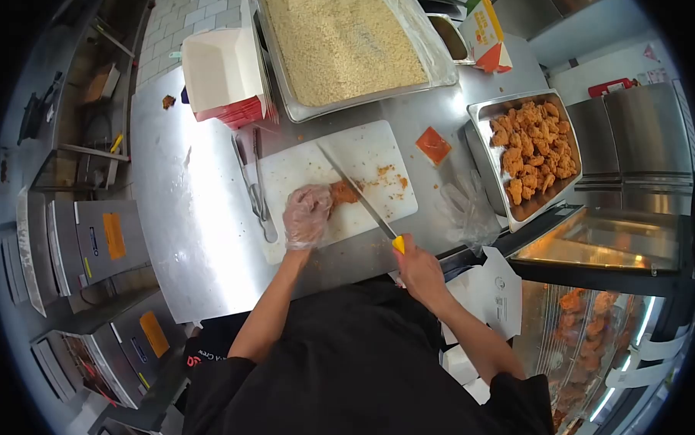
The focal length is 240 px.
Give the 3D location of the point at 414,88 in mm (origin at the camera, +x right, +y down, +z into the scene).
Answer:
(117, -229, 361)

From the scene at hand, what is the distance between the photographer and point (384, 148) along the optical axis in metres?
0.518

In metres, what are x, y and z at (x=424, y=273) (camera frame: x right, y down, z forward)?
(0.133, 0.095, 0.383)

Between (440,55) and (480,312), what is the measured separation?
625 mm

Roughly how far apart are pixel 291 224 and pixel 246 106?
0.817ft

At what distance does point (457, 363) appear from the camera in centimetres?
54.6

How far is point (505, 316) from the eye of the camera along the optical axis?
0.450 meters

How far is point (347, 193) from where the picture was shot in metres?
0.484

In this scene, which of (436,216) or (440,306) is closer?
(440,306)

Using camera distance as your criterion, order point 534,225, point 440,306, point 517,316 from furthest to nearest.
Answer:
point 534,225
point 517,316
point 440,306

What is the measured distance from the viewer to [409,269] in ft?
1.315

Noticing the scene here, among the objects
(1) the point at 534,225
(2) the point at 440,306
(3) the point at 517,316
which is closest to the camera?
(2) the point at 440,306

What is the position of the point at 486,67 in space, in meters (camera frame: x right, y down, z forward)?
(0.379, -0.413, 0.466)

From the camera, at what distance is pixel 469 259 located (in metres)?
0.551

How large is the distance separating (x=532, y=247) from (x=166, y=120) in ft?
3.173

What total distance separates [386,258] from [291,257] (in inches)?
8.98

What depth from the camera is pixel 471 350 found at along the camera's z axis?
1.055 ft

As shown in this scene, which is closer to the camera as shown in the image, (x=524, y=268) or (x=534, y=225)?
(x=524, y=268)

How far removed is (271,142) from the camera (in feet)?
1.637

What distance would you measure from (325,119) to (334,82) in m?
0.102

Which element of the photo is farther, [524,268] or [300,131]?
[300,131]

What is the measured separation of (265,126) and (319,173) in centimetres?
16.8

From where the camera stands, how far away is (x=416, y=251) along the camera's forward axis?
0.409 metres
